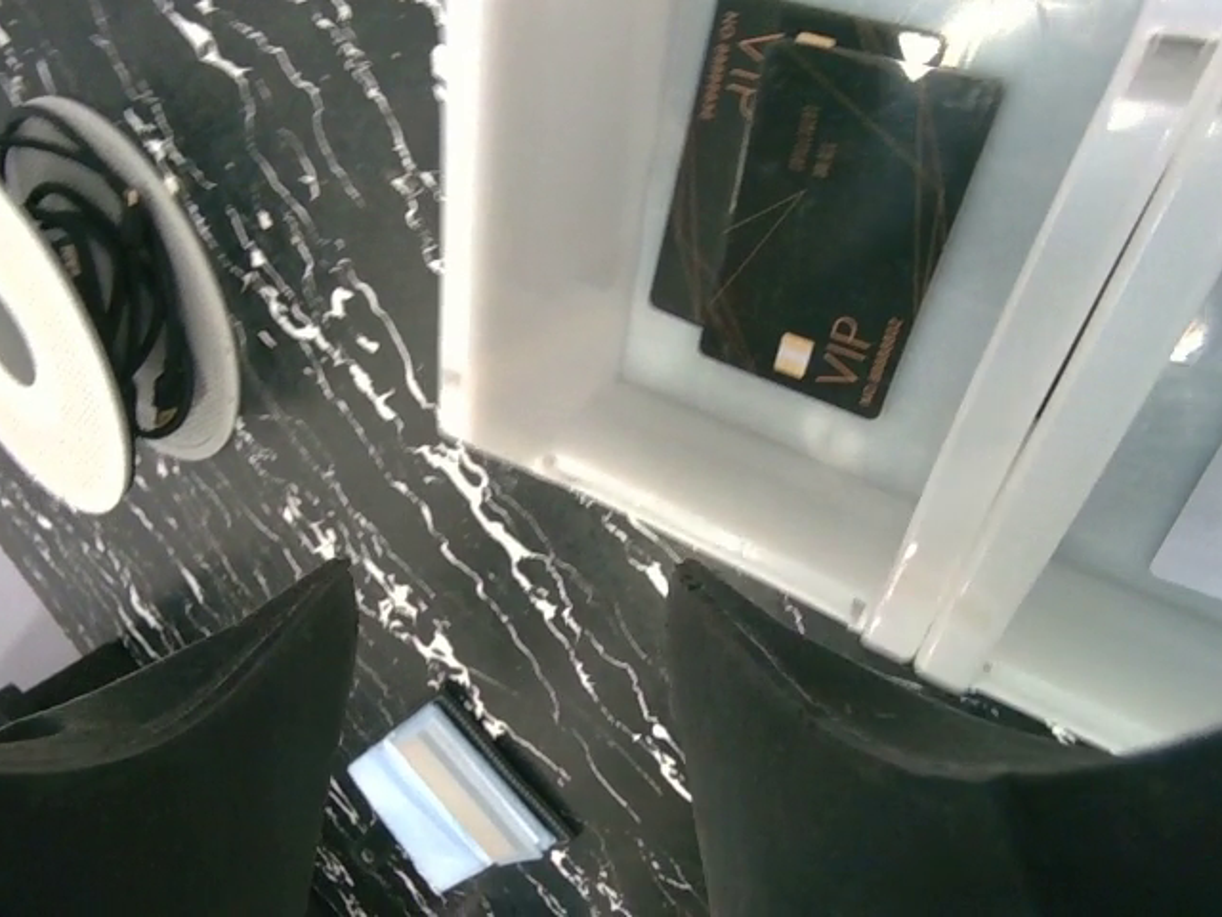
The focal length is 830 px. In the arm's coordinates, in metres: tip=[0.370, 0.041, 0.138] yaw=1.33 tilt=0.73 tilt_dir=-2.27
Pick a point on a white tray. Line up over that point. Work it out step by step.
White tray: at (527, 287)
Spot straight below the gripper: (777, 350)
Gap right in the image ≈ -0.044 m
Gap up in the image ≈ 0.024 m
Image right, in the arm's axes = (cos(yaw), sin(yaw)) = (cos(1.33), sin(1.33)) = (0.238, 0.971)
Image up, in the arm's axes = (-sin(yaw), cos(yaw)) = (-0.971, 0.238)
Move = gap right × image right + gap up × image up = -0.044 × (0.238, 0.971) + 0.024 × (-0.971, 0.238) = (-0.034, -0.037) m
Goal = tip + move = (0.370, 0.041) + (-0.034, -0.037) = (0.336, 0.004) m
Length of the move = √((-0.034)² + (-0.037)²) = 0.050 m
Lined up before moving (within 0.02 m)? 0.050 ≥ 0.02, so no
